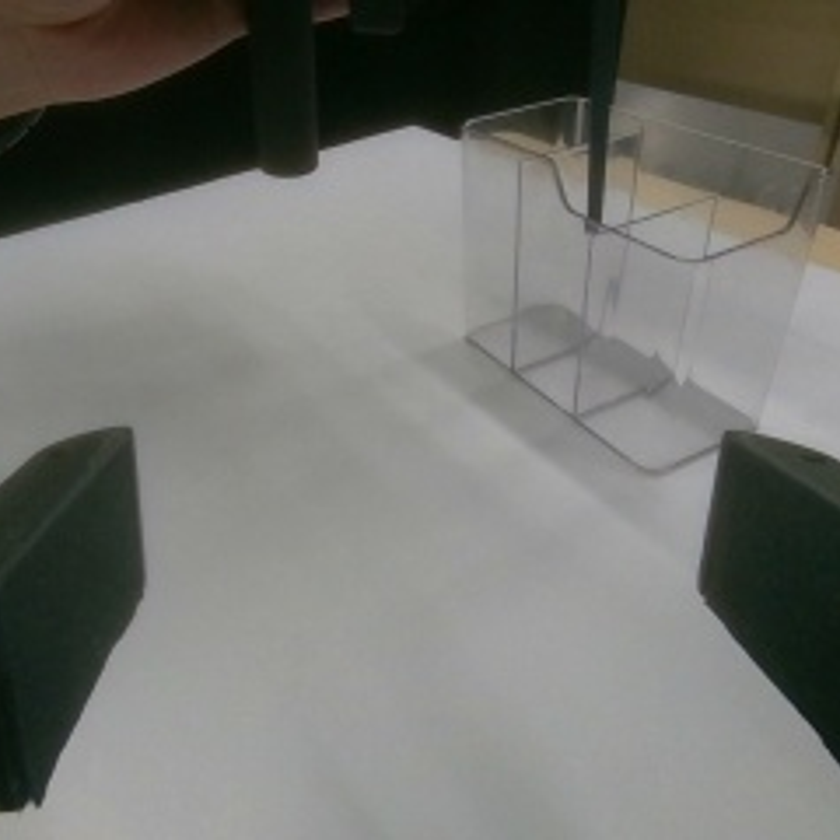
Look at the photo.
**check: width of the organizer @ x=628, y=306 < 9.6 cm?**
No.

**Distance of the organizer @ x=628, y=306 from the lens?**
The organizer @ x=628, y=306 sits about 25.4 cm away.

